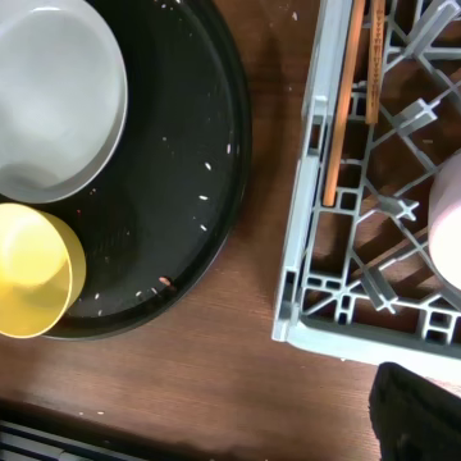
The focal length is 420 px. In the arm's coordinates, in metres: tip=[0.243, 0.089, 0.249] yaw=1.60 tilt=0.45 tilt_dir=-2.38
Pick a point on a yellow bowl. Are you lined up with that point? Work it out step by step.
Yellow bowl: pixel (21, 249)
Going straight down, the gripper lands at: (271, 242)
Error right in the picture ~ -0.241 m
Error up in the picture ~ -0.017 m
Picture right, in the arm's axes = (cos(yaw), sin(yaw)) = (cos(1.60), sin(1.60)) = (-0.029, 1.000)
Picture up, in the arm's axes = (-sin(yaw), cos(yaw)) = (-1.000, -0.029)
Move = error right * picture right + error up * picture up = -0.241 * (-0.029, 1.000) + (-0.017) * (-1.000, -0.029) = (0.024, -0.241) m
Target = tip + move = (0.243, 0.089) + (0.024, -0.241) = (0.267, -0.152) m
Length of the move = sqrt(0.024**2 + (-0.241)**2) = 0.242 m
Lined up (within 0.02 m)? 0.242 >= 0.02, so no
